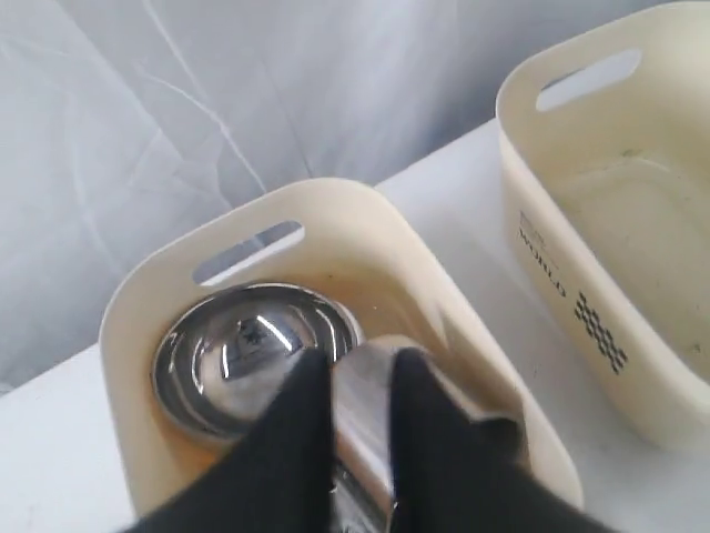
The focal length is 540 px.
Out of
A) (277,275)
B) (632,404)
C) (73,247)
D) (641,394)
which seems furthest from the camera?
(73,247)

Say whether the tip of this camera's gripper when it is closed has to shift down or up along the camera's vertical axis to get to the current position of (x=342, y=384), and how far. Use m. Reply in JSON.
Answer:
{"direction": "down", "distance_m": 0.044}

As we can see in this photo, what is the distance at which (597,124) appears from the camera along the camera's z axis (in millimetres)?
415

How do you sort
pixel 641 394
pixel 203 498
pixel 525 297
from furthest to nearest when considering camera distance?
1. pixel 525 297
2. pixel 641 394
3. pixel 203 498

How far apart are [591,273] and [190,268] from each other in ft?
0.750

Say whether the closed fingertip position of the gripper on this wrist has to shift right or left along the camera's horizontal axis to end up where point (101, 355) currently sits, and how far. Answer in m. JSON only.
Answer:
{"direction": "left", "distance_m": 0.133}

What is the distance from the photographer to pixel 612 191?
436mm

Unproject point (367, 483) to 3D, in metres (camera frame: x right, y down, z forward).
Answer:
(0.007, 0.118, 0.268)

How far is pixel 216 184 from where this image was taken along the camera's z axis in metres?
0.496

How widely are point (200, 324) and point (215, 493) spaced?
11.87 inches

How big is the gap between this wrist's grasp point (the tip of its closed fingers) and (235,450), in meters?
0.046

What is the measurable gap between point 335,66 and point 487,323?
0.247 meters

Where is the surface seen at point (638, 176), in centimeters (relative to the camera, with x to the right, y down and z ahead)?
(22.5, -5.2, 43.6)

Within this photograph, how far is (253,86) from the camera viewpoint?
44.0 cm

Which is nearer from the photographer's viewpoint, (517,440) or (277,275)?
(517,440)

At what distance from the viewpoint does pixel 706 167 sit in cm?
40.3

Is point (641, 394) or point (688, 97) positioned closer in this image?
point (641, 394)

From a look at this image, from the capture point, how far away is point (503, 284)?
438 mm

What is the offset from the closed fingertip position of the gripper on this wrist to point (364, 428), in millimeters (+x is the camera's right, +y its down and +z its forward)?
(4, 62, 156)

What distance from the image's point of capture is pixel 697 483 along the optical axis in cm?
34.2

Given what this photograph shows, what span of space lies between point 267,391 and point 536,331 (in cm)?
20.5

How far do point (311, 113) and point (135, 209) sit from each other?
0.173 meters

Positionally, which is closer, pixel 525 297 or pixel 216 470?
pixel 216 470

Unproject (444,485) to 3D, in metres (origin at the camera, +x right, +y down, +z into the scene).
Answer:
(0.011, 0.030, 0.069)

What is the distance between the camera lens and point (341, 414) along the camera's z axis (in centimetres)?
28.4

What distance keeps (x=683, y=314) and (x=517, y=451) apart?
20.1 cm

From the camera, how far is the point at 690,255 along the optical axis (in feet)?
1.301
